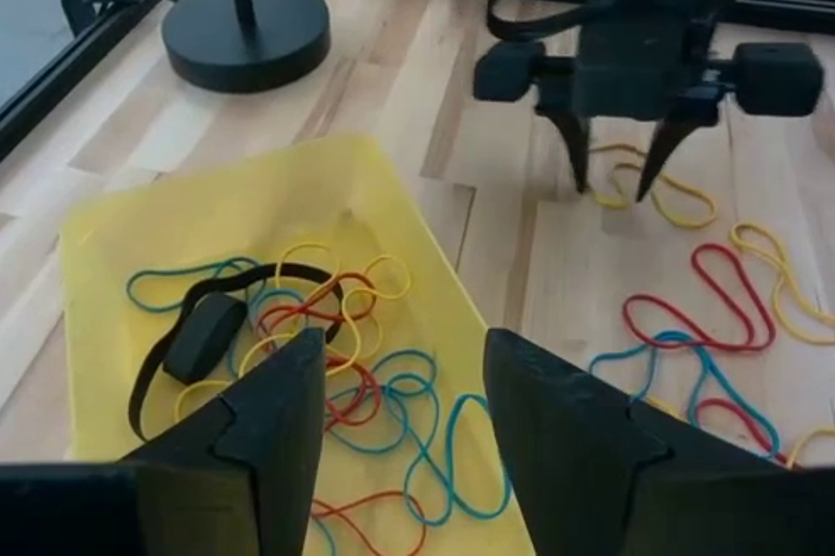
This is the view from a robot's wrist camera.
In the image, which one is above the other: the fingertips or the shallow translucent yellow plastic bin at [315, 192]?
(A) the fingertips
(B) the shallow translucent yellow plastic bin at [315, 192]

(B) the shallow translucent yellow plastic bin at [315, 192]

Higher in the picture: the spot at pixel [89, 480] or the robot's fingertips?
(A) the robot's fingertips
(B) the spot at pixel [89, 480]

(A) the robot's fingertips

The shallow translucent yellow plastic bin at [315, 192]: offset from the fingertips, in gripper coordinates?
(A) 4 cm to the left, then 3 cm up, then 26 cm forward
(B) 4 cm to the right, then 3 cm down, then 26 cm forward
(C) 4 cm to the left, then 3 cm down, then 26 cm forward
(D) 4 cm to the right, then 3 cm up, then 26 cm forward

(C) 4 cm to the left, then 3 cm down, then 26 cm forward

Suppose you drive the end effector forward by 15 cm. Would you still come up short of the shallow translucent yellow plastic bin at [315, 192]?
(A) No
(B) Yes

(B) Yes

